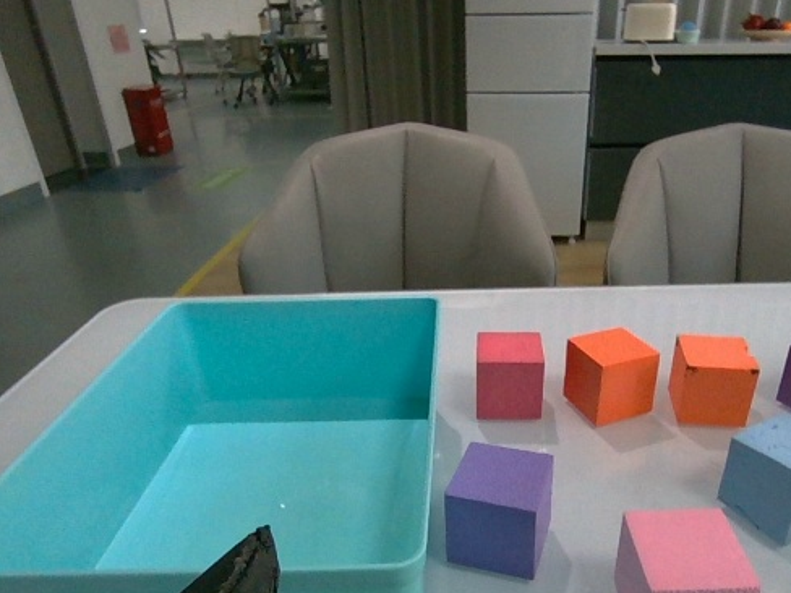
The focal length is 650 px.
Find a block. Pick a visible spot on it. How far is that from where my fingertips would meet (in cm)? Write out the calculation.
Where the fingertips would meet: at (521, 521), depth ≈ 10.2 cm
Block: at (686, 579), depth ≈ 33.8 cm
Forward = object depth − fingertip depth = 33.8 − 10.2 = 23.6 cm
Right of the fingertips ≈ 10.7 cm
Down from the fingertips ≈ 8.0 cm
Straight-line distance = √(forward² + right² + down²) = √(23.6² + 10.7² + 8.0²) = 27.1 cm
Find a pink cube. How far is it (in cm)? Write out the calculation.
Position in the image: (509, 358)
Edge pixels: (510, 332), (510, 418)
Apparent span = 418 − 332 = 86 px
True span ≈ 7.7 cm
Distance = focal length × true span ÷ apparent span = 650 × 7.7 ÷ 86 = 58.2 cm
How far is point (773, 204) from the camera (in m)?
1.027
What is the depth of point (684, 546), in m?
0.358
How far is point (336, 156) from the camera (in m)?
1.001
